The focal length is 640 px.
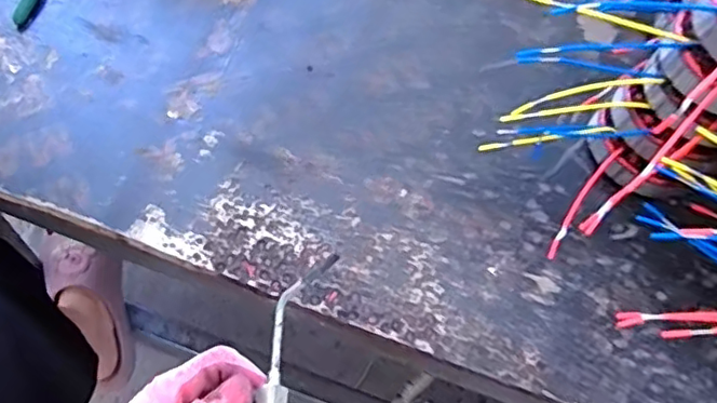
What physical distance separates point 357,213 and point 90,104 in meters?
0.223

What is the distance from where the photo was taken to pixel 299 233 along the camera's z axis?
1.506 ft

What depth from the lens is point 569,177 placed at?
52.5 centimetres

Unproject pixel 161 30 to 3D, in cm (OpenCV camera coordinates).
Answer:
(-16.5, -14.3, 51.0)

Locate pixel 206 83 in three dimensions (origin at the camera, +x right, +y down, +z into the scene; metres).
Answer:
(-0.123, -0.095, 0.498)

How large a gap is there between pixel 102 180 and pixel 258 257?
0.424 feet

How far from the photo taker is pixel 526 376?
448 millimetres

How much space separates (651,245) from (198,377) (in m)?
0.346

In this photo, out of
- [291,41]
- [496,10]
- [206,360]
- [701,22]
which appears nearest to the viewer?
[206,360]

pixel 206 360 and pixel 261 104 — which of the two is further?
pixel 261 104

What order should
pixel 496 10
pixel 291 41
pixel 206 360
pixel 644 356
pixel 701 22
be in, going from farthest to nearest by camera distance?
pixel 496 10
pixel 291 41
pixel 644 356
pixel 701 22
pixel 206 360

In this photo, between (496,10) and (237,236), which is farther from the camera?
(496,10)

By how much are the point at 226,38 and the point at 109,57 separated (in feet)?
0.320

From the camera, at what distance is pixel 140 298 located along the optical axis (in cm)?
95.1

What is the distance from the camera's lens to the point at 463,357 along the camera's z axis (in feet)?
1.462

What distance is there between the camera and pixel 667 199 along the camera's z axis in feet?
1.735

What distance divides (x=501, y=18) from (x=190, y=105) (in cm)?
28.4

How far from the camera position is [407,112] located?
1.705ft

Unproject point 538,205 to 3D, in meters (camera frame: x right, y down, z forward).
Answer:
(0.129, 0.003, 0.509)

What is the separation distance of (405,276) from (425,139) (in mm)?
115

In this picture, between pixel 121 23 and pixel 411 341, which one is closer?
pixel 411 341

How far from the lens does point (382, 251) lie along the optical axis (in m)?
0.466

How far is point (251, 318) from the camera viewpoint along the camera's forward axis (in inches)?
37.49
